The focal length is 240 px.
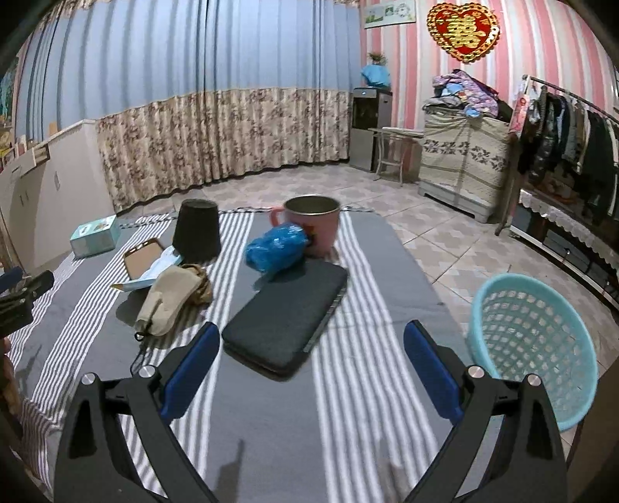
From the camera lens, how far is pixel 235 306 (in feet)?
0.836

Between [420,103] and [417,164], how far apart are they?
2.385 feet

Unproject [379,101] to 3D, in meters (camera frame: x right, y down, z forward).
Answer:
(0.768, -1.695, 2.175)

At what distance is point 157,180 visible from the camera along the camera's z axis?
1845 mm

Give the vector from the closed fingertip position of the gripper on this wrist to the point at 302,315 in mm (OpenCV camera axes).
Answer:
(-9, 23, 97)

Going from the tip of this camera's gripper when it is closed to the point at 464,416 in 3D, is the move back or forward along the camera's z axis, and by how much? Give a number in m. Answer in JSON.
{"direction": "back", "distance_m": 0.085}

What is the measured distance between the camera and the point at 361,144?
2568 mm

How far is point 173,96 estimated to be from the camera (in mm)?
1515

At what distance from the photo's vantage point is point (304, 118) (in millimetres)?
2387

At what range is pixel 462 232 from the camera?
1.430 m

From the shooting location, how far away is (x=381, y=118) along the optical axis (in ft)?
7.533

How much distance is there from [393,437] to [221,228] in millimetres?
393

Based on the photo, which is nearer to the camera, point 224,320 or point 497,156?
point 224,320

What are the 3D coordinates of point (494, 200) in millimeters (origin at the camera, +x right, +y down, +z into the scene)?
(1494, -432, 1475)

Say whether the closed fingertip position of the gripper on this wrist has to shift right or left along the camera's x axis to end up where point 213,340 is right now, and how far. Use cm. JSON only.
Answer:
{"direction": "left", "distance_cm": 4.5}

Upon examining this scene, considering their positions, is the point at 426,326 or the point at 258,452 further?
the point at 426,326

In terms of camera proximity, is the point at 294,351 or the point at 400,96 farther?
the point at 400,96

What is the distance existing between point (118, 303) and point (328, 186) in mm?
2033

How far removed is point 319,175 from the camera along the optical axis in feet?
7.940

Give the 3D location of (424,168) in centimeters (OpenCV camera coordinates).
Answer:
(102.5, -76.5, 186.6)

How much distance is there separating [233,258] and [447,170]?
197.0 centimetres

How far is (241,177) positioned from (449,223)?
205.0cm

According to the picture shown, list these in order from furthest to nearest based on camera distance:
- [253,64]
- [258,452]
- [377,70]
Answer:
[377,70] → [253,64] → [258,452]

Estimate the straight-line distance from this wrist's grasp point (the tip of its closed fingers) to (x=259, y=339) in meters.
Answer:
0.094

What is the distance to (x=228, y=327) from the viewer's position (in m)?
0.211

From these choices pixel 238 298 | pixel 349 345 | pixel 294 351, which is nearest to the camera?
pixel 294 351

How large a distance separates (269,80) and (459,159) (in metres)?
1.965
